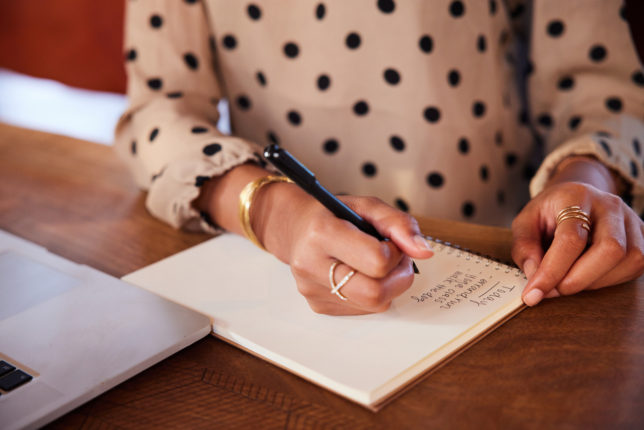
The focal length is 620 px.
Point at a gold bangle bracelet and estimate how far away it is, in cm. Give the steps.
Position in the image: (249, 200)
Opposite edges: (244, 234), (263, 177)
Span in pixels = sqrt((263 - 244)^2 + (234 - 177)^2) = 60 px
True span: about 4.5 cm
Distance from the camera = focal length * true span / span in pixels = 620 * 4.5 / 60 = 46.5 cm
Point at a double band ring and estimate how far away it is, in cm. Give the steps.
Position in the image: (341, 282)
Opposite edges: (338, 260), (340, 298)
Span in pixels = sqrt((340 - 338)^2 + (298 - 260)^2) = 38 px
True span: about 2.3 cm
Distance from the camera = focal length * true span / span in pixels = 620 * 2.3 / 38 = 37.5 cm
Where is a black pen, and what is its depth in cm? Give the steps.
Position in the image: (318, 190)
Opposite edges: (265, 148), (420, 272)
Span in pixels = sqrt((420 - 265)^2 + (272 - 148)^2) = 198 px
True span: about 11.3 cm
Distance from the camera = focal length * true span / span in pixels = 620 * 11.3 / 198 = 35.4 cm
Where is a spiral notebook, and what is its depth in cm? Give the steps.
Position in the image: (342, 340)
Opposite edges: (126, 279), (513, 315)
Span in pixels = sqrt((513 - 126)^2 + (315 - 279)^2) = 389 px
True span: about 24.2 cm
Distance from the camera = focal length * true span / span in pixels = 620 * 24.2 / 389 = 38.6 cm
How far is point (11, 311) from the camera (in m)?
0.398
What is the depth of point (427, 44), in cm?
62.5
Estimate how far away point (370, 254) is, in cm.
35.3
